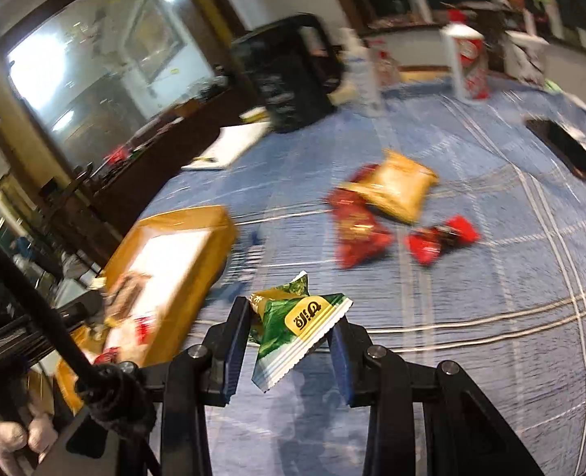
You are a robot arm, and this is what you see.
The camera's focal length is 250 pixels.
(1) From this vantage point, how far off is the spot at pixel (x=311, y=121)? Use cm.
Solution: About 46.8 cm.
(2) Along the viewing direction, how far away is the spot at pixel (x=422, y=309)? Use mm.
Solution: About 162 mm.
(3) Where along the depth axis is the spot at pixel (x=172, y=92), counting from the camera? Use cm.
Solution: About 128.7 cm.
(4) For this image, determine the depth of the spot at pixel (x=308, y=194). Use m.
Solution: About 0.312 m.
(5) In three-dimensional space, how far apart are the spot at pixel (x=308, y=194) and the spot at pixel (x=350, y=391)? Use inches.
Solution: About 10.6 in.
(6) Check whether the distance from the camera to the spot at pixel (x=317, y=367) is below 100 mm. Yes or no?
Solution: No.
